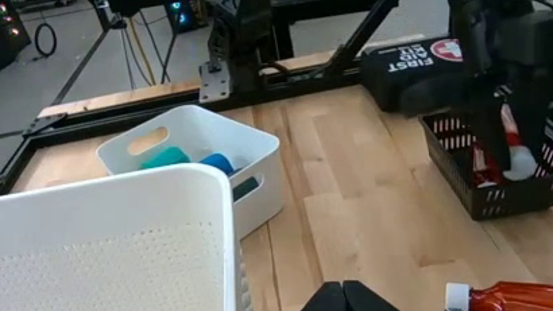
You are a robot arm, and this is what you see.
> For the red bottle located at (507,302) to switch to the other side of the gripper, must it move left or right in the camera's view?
left
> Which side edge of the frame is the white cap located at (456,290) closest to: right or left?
right
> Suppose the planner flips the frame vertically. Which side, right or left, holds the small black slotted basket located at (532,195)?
right
